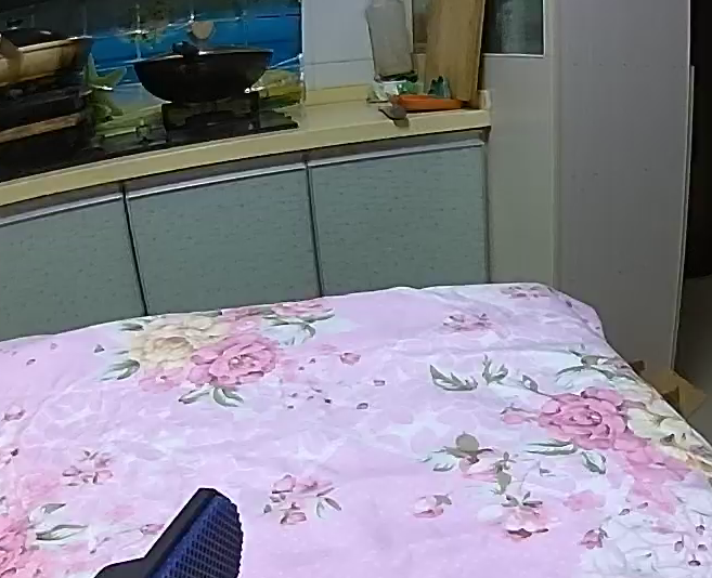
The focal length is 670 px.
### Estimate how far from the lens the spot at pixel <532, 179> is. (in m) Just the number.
1.221

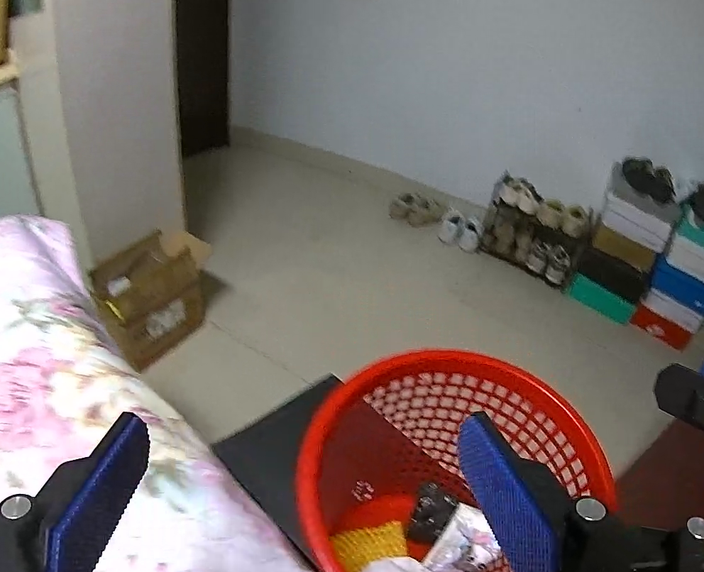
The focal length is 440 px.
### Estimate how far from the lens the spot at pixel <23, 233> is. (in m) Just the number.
0.345

